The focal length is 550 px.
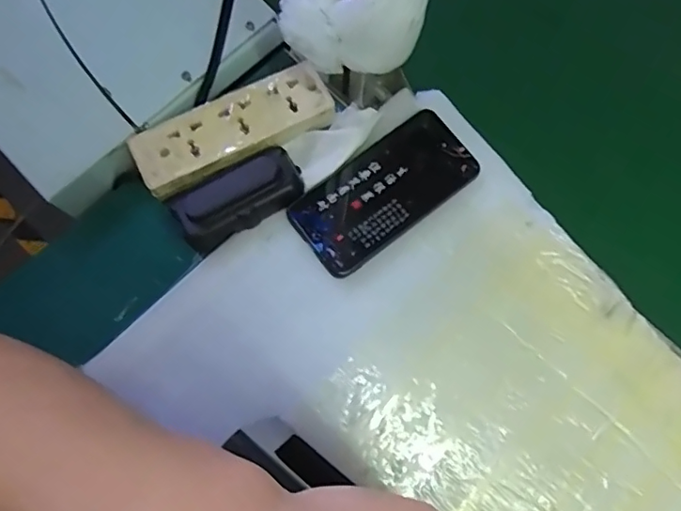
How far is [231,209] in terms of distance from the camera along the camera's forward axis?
0.445 meters

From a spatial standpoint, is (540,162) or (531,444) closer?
(531,444)

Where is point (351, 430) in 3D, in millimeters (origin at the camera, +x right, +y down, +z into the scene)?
(9, 133, 419)

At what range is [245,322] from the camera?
44.2 centimetres

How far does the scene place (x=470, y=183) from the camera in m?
0.462

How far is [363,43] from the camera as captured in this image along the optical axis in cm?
37.8

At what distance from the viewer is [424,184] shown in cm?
45.5

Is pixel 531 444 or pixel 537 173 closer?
pixel 531 444

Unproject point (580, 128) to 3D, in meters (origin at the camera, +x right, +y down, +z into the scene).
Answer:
(0.316, -0.168, 0.726)

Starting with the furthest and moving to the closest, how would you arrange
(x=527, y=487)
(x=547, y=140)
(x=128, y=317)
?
(x=547, y=140) → (x=128, y=317) → (x=527, y=487)

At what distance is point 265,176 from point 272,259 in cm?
6.8

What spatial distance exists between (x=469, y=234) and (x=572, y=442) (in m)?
0.179

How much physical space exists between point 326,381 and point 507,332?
0.150 meters

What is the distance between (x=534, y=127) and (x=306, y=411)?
19.81 inches

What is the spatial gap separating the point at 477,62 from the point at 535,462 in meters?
0.471

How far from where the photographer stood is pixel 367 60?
397 millimetres

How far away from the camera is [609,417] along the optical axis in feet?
1.403

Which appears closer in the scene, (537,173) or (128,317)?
(128,317)

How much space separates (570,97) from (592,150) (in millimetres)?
79

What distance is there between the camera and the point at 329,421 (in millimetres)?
420

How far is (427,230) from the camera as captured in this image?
0.451 m

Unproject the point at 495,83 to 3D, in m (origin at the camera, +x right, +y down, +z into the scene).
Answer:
(0.196, -0.218, 0.695)

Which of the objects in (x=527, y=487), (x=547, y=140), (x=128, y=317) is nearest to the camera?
(x=527, y=487)
